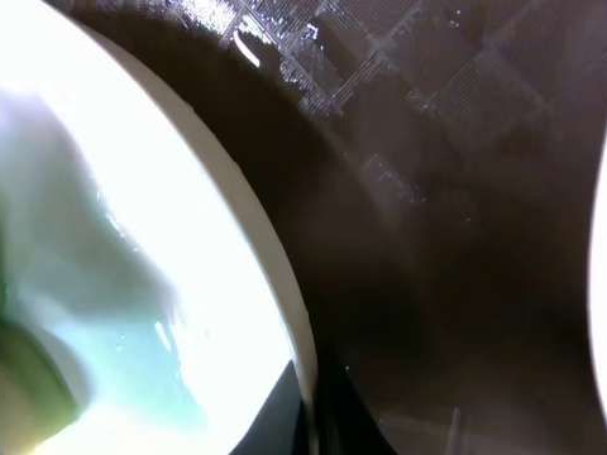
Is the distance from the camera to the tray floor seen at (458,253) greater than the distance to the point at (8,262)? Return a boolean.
false

